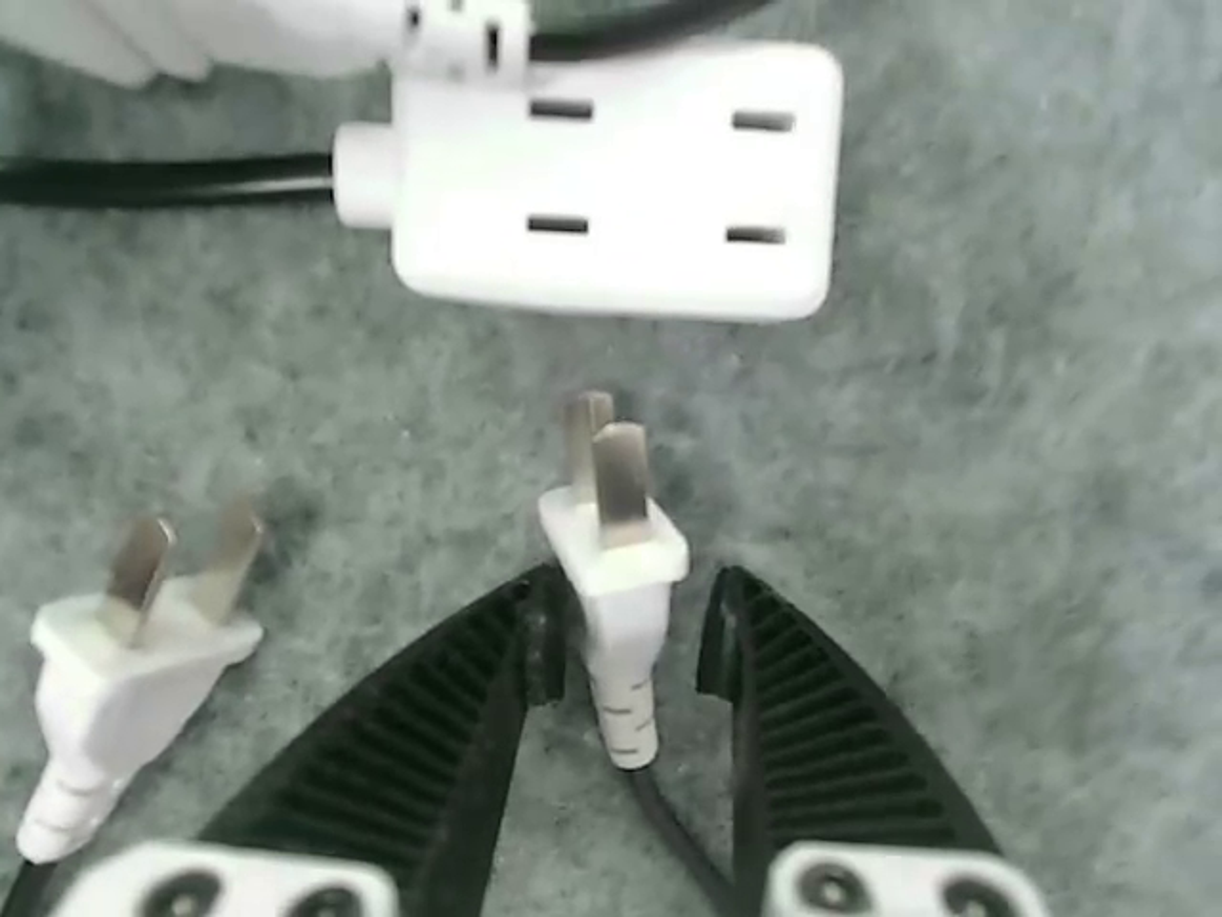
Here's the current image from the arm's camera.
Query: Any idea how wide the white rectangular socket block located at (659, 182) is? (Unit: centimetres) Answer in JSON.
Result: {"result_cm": 3}
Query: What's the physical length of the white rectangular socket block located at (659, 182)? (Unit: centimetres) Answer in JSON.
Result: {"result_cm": 6}
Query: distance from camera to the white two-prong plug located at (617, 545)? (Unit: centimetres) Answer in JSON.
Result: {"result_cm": 10}
